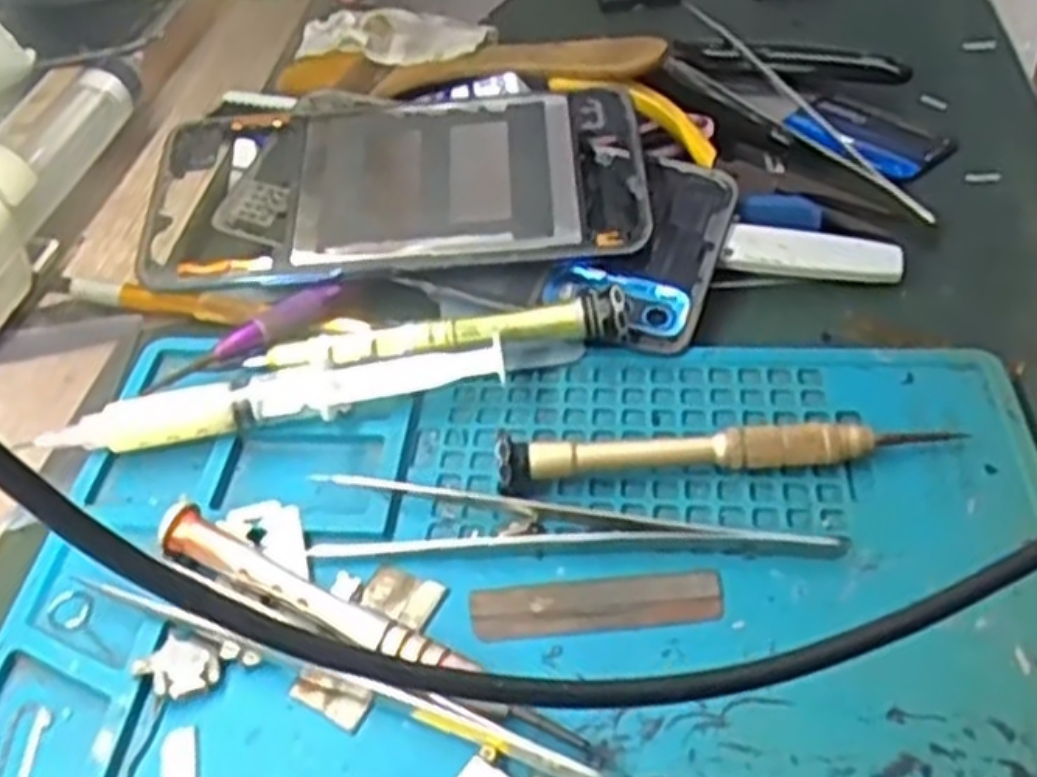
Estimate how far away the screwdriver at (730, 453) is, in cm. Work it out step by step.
Opposite edges: (497, 459), (964, 439)
True size parallel to the image plane ≈ 11.7 cm
Size in the image = √((964 - 497)² + (459 - 439)²) = 467 px
Focal length ≈ 1060 px
Depth = focal length × true size / size in the image = 1060 × 11.7 / 467 = 26.6 cm
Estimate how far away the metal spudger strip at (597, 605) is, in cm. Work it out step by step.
Opposite edges: (471, 617), (722, 594)
True size parallel to the image plane ≈ 5.8 cm
Size in the image = √((722 - 471)² + (617 - 594)²) = 252 px
Depth = focal length × true size / size in the image = 1060 × 5.8 / 252 = 24.4 cm
